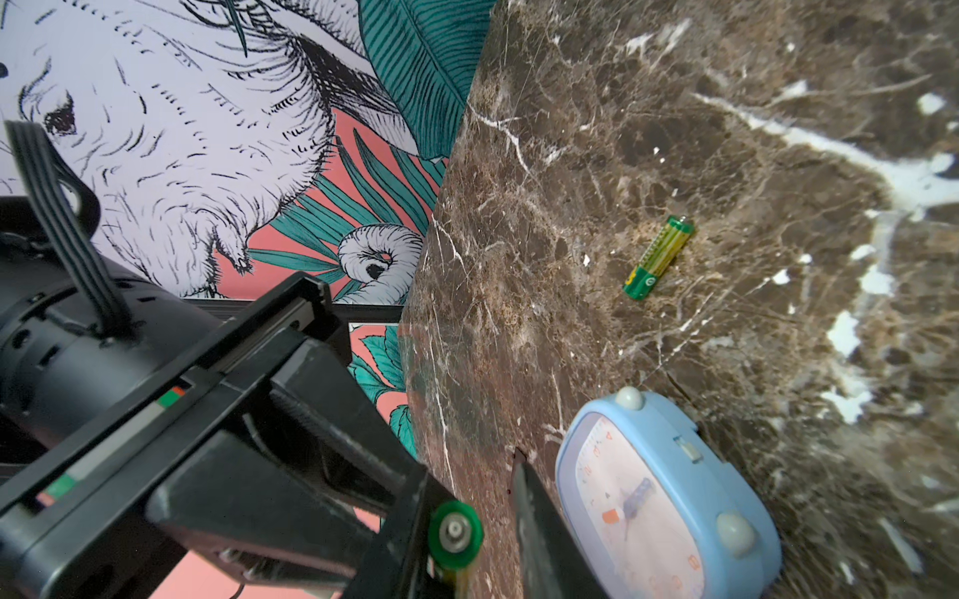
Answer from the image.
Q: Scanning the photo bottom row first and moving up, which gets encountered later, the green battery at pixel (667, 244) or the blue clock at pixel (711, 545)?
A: the green battery
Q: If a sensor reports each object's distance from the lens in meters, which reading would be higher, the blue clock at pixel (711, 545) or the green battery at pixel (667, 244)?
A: the green battery
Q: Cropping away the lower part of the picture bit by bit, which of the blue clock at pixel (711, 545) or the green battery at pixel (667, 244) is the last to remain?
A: the green battery
